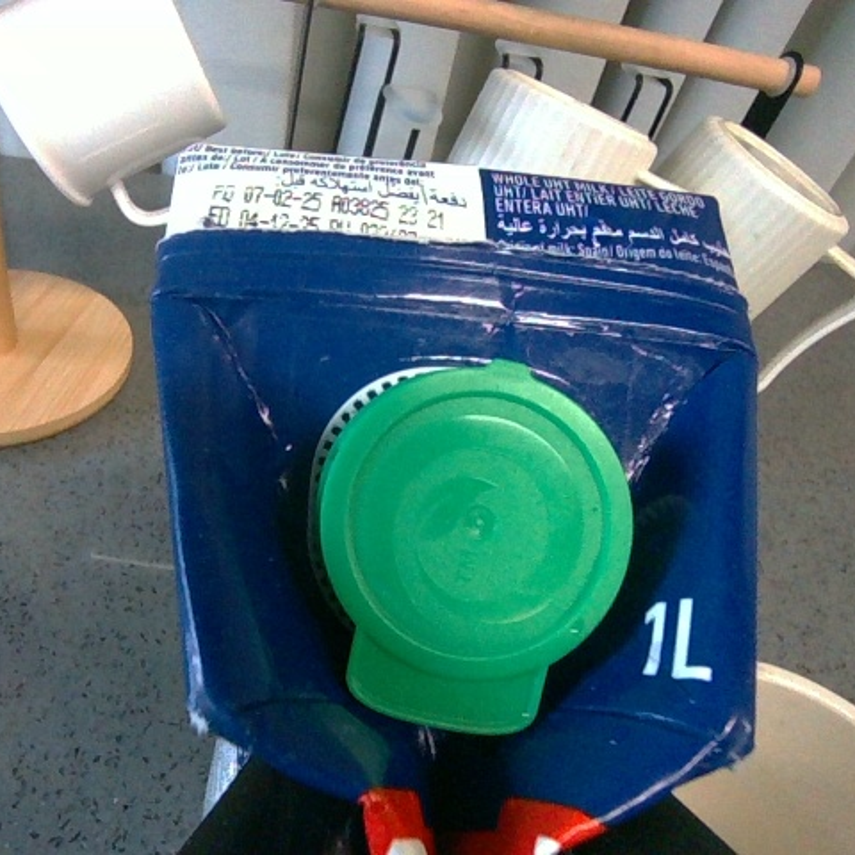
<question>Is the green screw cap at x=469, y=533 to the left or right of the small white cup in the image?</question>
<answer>right</answer>
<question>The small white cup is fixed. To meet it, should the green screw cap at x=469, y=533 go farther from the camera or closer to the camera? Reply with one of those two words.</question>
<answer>farther</answer>
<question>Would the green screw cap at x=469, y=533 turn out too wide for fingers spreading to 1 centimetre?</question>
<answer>Yes.</answer>
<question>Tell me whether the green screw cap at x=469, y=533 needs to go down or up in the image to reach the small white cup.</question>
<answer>up</answer>
